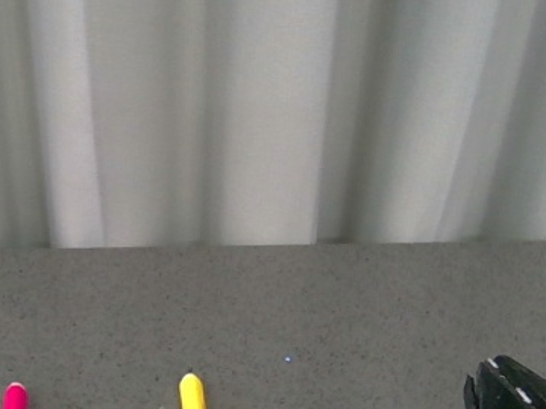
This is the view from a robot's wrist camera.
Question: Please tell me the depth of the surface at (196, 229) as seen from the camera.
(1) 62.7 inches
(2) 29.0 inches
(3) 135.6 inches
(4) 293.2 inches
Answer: (2) 29.0 inches

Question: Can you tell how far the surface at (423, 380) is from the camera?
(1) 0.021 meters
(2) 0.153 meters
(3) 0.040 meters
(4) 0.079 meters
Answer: (2) 0.153 meters

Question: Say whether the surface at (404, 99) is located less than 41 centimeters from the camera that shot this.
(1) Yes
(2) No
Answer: (1) Yes

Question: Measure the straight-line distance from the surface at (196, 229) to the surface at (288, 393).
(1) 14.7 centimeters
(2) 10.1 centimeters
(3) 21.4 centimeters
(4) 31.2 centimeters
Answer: (3) 21.4 centimeters

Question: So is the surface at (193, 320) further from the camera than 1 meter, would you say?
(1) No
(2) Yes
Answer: (1) No

